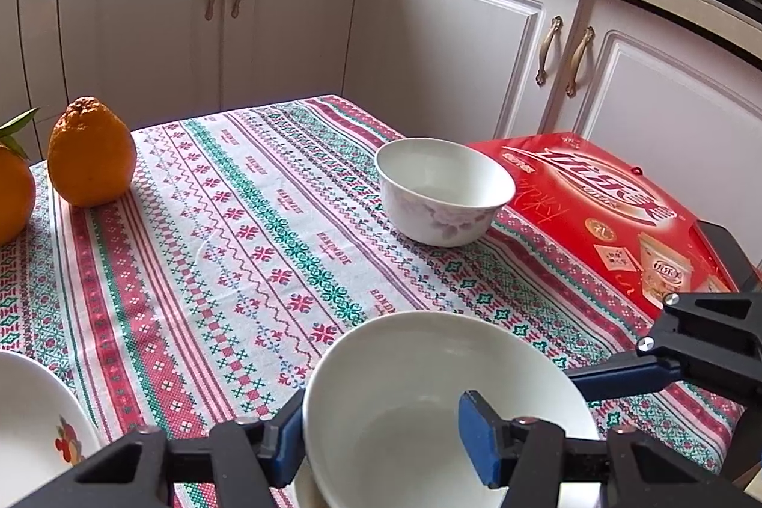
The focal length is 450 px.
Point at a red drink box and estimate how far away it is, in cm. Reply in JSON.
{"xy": [594, 203], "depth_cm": 48.9}
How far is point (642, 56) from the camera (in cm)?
59.3
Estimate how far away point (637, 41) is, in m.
0.586
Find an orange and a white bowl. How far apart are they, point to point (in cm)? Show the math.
Orange: at (89, 146), depth ≈ 27.7 cm
White bowl: at (454, 211), depth ≈ 30.1 cm
Gap in the image plane ≈ 28.3 cm
Depth gap = 30.1 - 27.7 = 2.4 cm
Total distance = sqrt(gap in the image plane^2 + depth gap^2) = sqrt(28.3^2 + 2.4^2) = 28.4 cm
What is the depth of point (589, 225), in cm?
45.0
